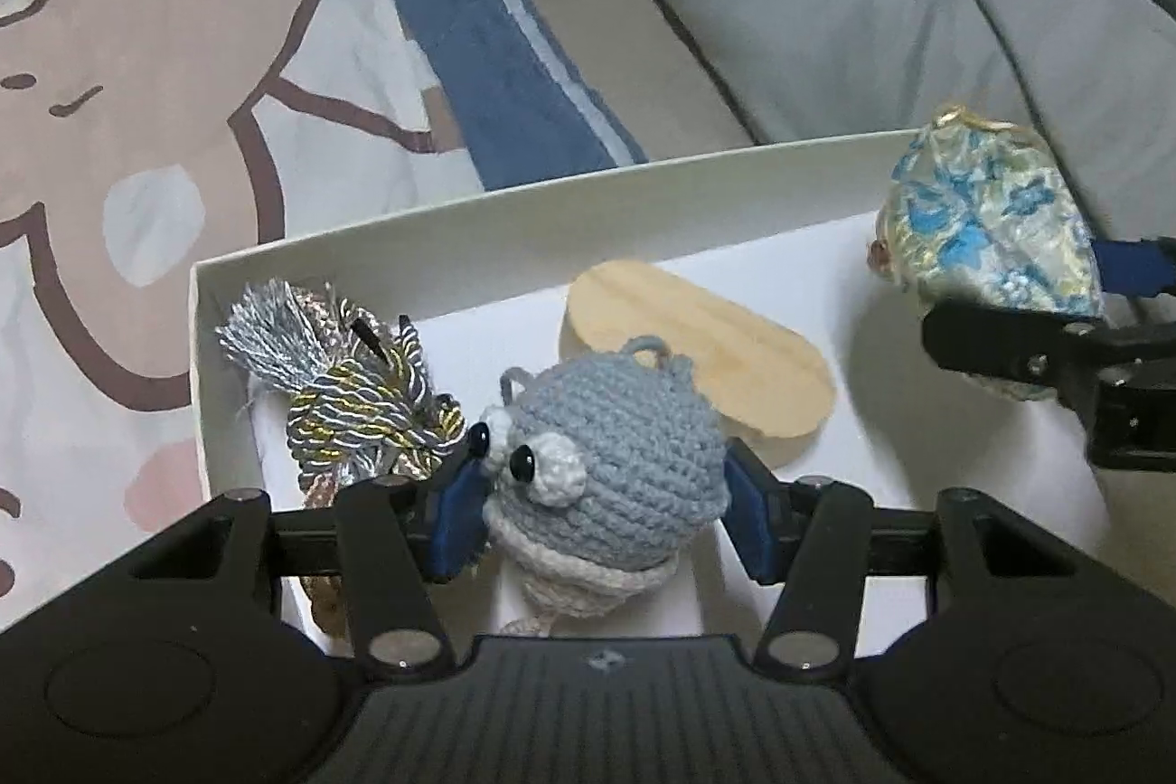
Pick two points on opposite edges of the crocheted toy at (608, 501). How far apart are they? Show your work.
Actual size: about 5.1 cm
Opposite edges: (586, 353), (624, 604)
Apparent size = sqrt((624 - 586)^2 + (604 - 353)^2) = 254 px
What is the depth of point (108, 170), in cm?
21.9
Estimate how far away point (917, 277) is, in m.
0.171
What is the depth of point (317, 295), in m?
0.176
